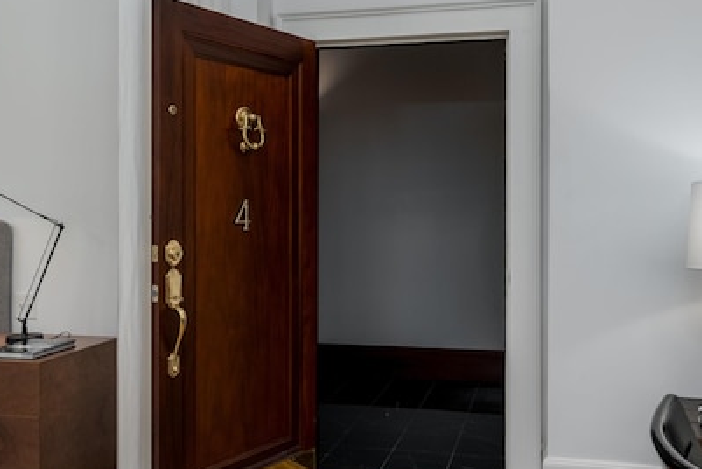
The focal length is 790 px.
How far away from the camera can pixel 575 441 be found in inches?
118

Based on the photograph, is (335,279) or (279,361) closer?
(279,361)

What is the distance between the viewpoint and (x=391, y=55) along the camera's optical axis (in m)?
5.58

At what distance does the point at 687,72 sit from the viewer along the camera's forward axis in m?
2.86

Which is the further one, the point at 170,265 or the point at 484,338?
the point at 484,338

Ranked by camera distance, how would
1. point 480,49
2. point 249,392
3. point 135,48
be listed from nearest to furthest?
point 135,48, point 249,392, point 480,49

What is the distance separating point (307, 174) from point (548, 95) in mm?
1048

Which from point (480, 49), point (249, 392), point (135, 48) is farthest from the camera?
point (480, 49)

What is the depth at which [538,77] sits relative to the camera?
3.17 m

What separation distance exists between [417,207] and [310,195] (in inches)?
89.7

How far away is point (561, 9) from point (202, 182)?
150 cm

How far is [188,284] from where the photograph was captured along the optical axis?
2.75 m

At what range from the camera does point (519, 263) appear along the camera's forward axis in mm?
3211

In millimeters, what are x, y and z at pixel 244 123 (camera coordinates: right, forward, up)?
(-407, 3002, 425)

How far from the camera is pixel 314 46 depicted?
3.40m

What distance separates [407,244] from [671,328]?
2828mm

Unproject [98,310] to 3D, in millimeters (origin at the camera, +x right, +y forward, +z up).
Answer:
(-1131, 3558, -341)

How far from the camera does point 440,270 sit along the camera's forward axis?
18.1ft

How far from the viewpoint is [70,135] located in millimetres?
3590

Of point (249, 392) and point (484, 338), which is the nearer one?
point (249, 392)

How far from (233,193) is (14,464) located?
1280 mm

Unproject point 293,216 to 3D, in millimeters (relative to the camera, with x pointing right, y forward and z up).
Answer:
(-242, 3311, 78)

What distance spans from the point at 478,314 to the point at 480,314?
1 cm
